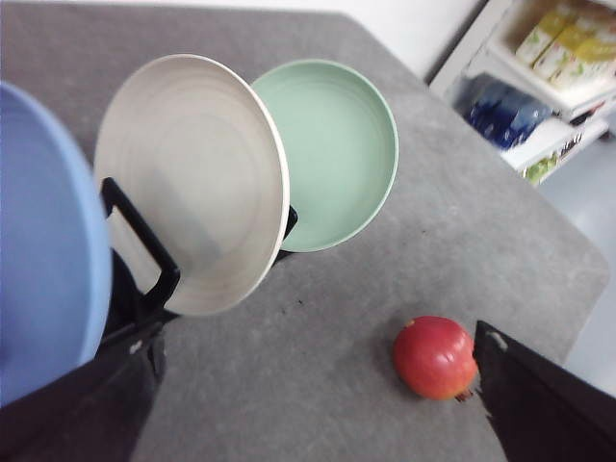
viewer distance to the pomegranate near 435,355 (cm): 44.7
the white plate near 192,182 distance from the pomegranate near 435,355 (cm): 29.3
viewer distance to the point at 154,228 (cm): 41.7
depth at the white plate near 192,182 (cm): 39.6
